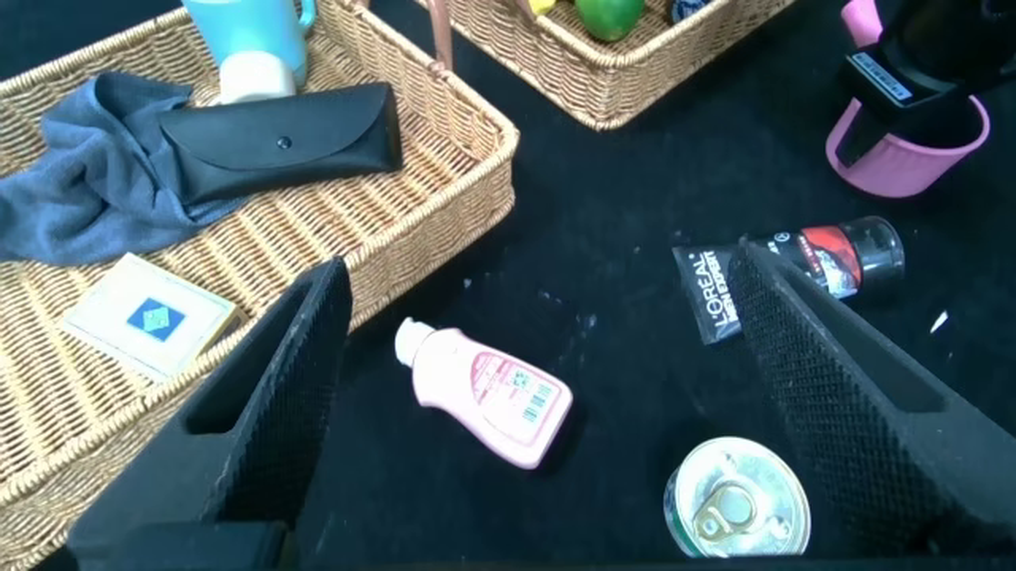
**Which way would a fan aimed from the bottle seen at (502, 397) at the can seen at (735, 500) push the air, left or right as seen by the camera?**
right

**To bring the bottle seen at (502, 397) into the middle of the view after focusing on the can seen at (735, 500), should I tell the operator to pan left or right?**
left

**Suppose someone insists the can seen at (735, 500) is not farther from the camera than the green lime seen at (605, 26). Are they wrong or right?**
right

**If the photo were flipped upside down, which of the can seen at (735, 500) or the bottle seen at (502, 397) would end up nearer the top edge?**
the can

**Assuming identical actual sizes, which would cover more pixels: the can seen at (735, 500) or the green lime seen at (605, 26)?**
the can

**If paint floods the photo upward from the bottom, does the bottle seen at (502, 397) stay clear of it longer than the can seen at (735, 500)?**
yes

